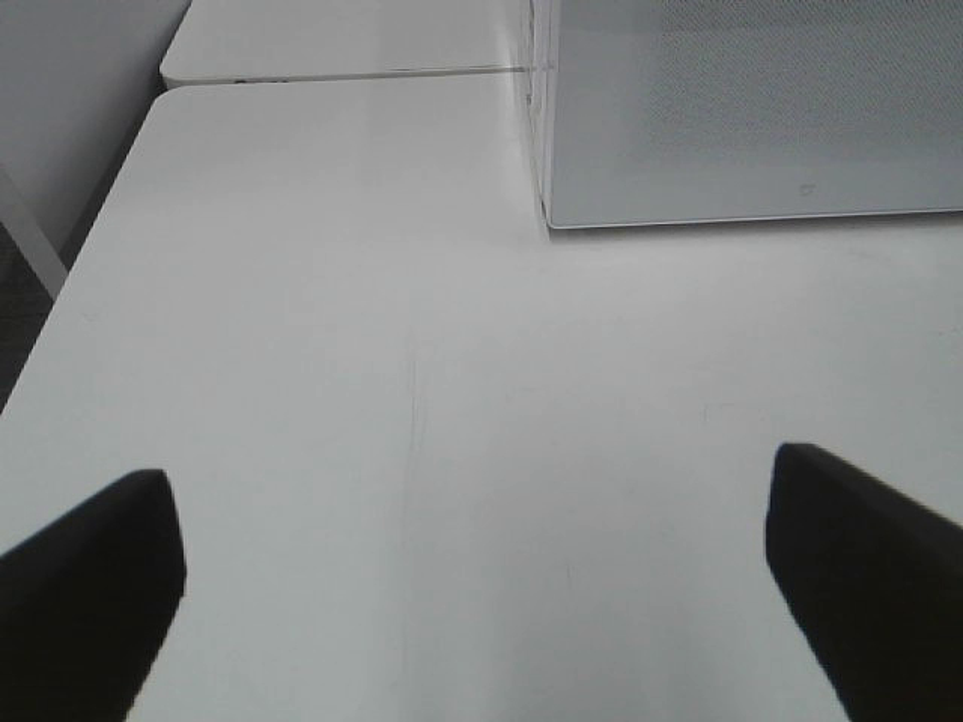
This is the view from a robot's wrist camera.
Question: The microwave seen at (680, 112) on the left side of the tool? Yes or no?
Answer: No.

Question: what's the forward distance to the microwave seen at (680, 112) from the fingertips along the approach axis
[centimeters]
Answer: Roughly 37.3 cm.

